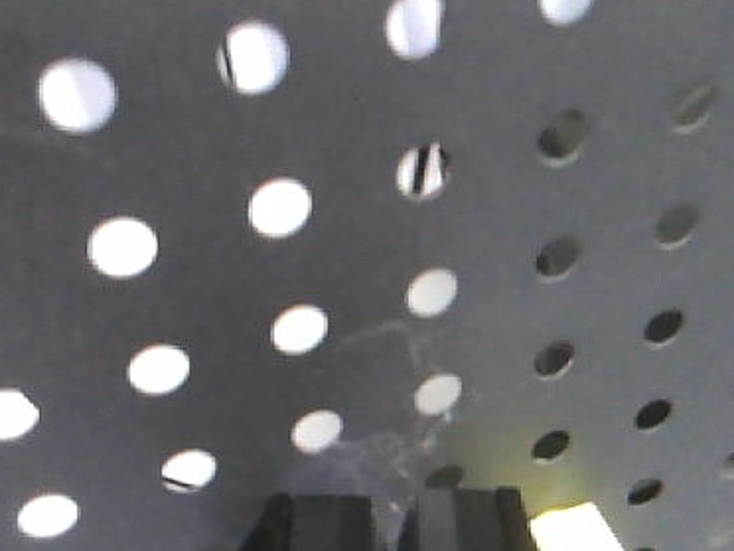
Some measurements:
Which sits further from the lens, the spot at pixel [456, 484] or the spot at pixel [214, 362]? Reply in plain English. -> Of the two, the spot at pixel [214, 362] and the spot at pixel [456, 484], the farther is the spot at pixel [456, 484].
Which is nearer to us in this shot, the spot at pixel [330, 8] or the spot at pixel [725, 107]? Reply in plain English. -> Out of the spot at pixel [330, 8] and the spot at pixel [725, 107], closest to the camera is the spot at pixel [330, 8].
Depth of the spot at pixel [348, 299] from the viewer? Reply in plain English. -> The z-distance from the camera to the spot at pixel [348, 299] is 0.116 m.
What's the z-distance of the spot at pixel [304, 239] from the camera? Reply in plain English. -> The distance from the camera to the spot at pixel [304, 239] is 0.110 m.
How far off is the spot at pixel [8, 54] from whoever took this picture? Reply in plain English. -> From where the picture was taken, the spot at pixel [8, 54] is about 0.091 m away.
Can you estimate how far the spot at pixel [8, 54] is from the spot at pixel [330, 8]? Reply in plain English. -> A straight line from the spot at pixel [330, 8] to the spot at pixel [8, 54] would be 0.031 m long.
